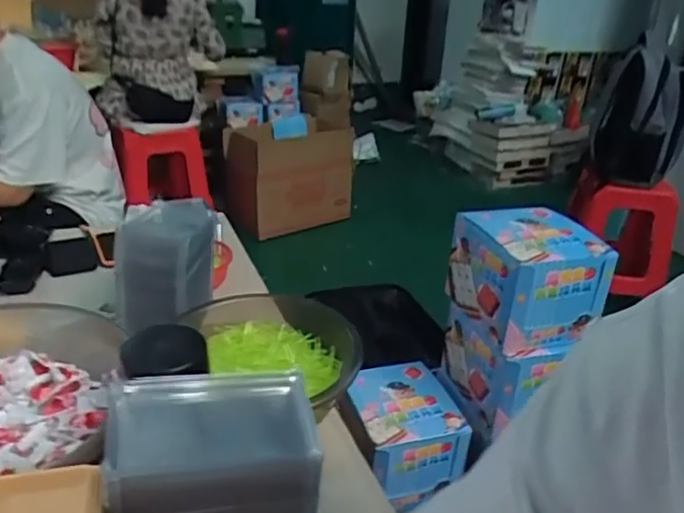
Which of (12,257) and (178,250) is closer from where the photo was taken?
(178,250)

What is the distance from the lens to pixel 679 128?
2.440 meters

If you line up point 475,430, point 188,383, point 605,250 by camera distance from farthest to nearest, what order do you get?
1. point 475,430
2. point 605,250
3. point 188,383

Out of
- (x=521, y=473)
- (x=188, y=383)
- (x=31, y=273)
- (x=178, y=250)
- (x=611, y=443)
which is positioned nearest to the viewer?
(x=611, y=443)

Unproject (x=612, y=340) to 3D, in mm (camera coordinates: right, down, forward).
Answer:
(126, 39, 281)

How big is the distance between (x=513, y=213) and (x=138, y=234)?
52.9 cm

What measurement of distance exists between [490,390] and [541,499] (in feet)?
1.838

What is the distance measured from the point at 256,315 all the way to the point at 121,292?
6.47 inches

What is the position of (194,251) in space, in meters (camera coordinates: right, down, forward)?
(-0.179, -0.006, 0.736)

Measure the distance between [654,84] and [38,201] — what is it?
7.389 feet

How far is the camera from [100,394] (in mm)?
603

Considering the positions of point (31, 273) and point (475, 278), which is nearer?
point (475, 278)

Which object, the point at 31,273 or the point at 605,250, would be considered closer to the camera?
the point at 605,250

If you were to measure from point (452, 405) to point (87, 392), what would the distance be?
1.690ft

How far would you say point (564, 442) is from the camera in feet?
0.957

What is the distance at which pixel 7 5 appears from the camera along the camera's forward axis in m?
2.415

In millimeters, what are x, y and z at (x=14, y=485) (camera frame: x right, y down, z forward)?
(-206, 145, 381)

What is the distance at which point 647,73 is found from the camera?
239.3 cm

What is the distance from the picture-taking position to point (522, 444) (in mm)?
315

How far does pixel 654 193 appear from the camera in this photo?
8.214 feet

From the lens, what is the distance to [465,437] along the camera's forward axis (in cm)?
86.0

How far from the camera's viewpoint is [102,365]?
2.272ft

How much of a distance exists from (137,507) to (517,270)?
533 millimetres
